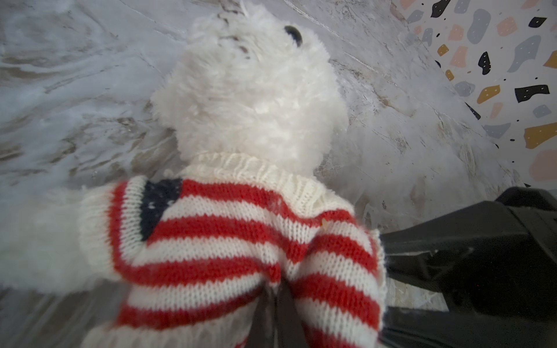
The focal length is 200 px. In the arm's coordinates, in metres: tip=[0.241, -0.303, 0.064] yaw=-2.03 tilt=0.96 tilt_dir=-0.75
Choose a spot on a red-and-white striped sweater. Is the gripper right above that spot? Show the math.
Red-and-white striped sweater: pixel (225, 240)
Spot straight below the gripper: (273, 296)
Error right in the picture ≈ -0.028 m
Error up in the picture ≈ 0.021 m
Picture right, in the arm's axes = (cos(yaw), sin(yaw)) = (cos(-2.03), sin(-2.03)) = (-0.443, -0.896)
Picture up, in the arm's axes = (-sin(yaw), cos(yaw)) = (0.896, -0.443)
Move = error right · picture right + error up · picture up = -0.028 · (-0.443, -0.896) + 0.021 · (0.896, -0.443) = (0.031, 0.016) m
New position = tip + move = (0.241, -0.303) + (0.031, 0.016) = (0.272, -0.287) m
Length of the move = √(0.031² + 0.016²) = 0.035 m
Lined up (within 0.02 m)? 0.035 ≥ 0.02, so no
